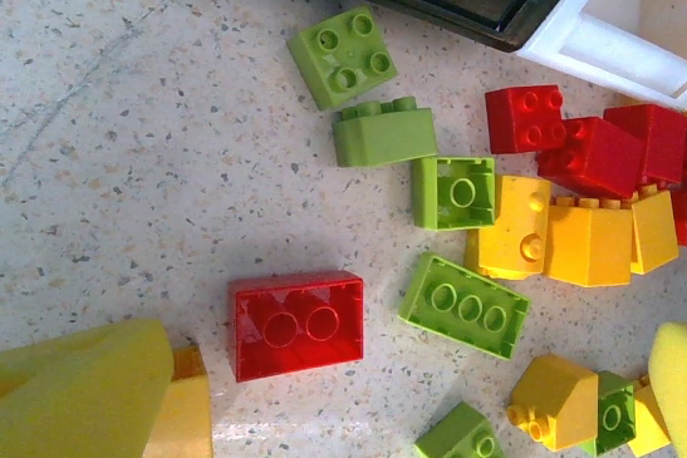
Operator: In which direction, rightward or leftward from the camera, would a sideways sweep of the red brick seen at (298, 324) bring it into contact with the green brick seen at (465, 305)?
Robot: Rightward
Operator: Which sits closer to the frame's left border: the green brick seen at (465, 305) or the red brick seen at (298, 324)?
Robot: The red brick
